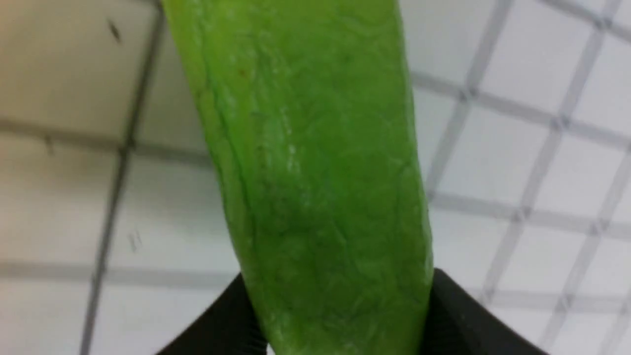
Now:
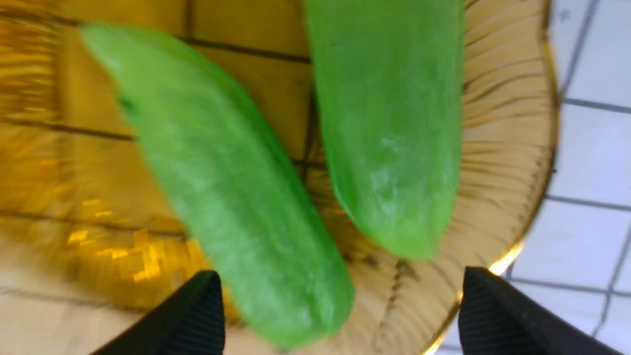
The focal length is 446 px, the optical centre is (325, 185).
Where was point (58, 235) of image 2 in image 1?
out of view
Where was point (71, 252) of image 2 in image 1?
out of view
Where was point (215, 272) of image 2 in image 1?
on the gripper
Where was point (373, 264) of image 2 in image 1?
out of view
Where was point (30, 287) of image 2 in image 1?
out of view
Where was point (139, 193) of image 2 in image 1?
out of view
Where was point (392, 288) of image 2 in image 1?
out of view
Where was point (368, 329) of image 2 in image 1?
out of view
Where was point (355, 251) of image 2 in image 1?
out of view
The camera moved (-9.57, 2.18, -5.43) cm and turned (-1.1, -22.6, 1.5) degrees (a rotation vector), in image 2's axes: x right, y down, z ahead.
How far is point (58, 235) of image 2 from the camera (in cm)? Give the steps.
Same point in image 1: out of view, so can't triangulate
Depth by eye ≈ 19.1 cm
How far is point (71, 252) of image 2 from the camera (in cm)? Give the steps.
Same point in image 1: out of view, so can't triangulate
Depth by eye ≈ 19.4 cm
